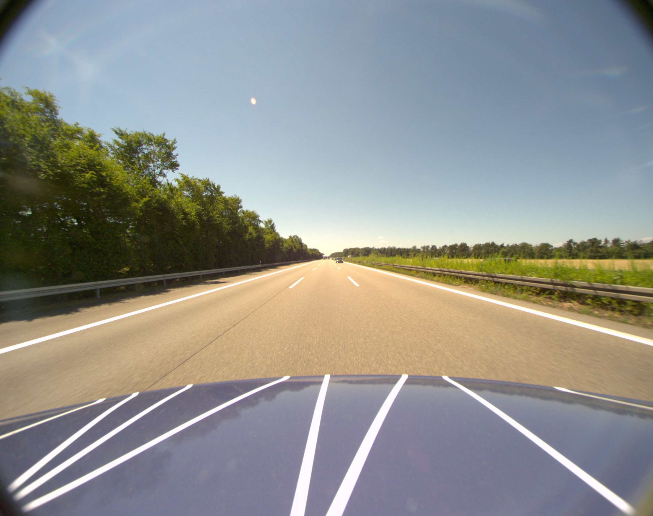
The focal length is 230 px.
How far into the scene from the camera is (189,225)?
62.6 feet

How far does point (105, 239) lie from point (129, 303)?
17.0 feet

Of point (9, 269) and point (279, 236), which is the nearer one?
point (9, 269)

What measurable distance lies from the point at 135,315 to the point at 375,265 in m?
27.4

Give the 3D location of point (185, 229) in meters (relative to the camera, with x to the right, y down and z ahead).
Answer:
(-11.83, -2.60, 19.08)

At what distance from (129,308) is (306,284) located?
8.44 m

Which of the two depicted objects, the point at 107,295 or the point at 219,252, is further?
the point at 219,252

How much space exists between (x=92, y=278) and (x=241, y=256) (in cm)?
2039

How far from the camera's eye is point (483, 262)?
10562mm

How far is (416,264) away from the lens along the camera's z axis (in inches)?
735

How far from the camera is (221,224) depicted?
25139 mm

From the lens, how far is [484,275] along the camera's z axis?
9.80m

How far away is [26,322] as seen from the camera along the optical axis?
676 cm

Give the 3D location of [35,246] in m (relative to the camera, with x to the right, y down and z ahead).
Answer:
(-11.59, -0.57, 9.08)

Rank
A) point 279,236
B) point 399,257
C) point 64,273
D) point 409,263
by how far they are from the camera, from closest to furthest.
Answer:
1. point 64,273
2. point 409,263
3. point 399,257
4. point 279,236

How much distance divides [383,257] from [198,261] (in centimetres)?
2318

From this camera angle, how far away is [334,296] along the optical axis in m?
9.49

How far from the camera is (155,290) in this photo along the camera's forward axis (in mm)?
13474

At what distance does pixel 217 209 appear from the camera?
991 inches

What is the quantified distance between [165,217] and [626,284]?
70.9 ft

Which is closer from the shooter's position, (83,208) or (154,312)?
(154,312)

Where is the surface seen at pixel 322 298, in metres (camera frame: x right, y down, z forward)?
(-0.22, 1.51, 9.25)

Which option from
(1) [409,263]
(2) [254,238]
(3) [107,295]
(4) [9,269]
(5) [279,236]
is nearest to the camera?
(4) [9,269]
